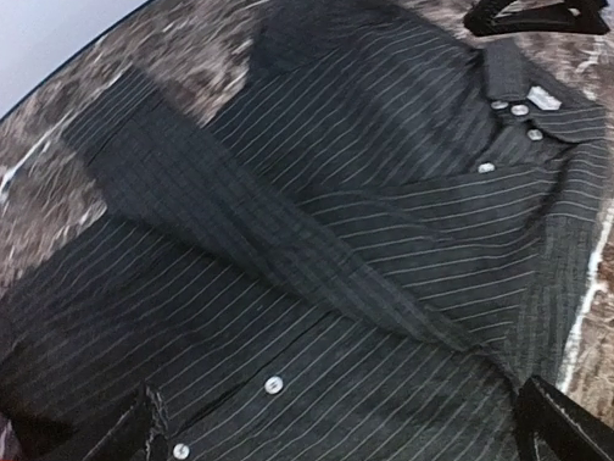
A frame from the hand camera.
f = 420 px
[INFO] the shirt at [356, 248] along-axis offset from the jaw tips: 21.4 centimetres
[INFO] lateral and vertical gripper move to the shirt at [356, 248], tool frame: 1.4 centimetres to the right, then 8.7 centimetres down
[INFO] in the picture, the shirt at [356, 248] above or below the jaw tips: above
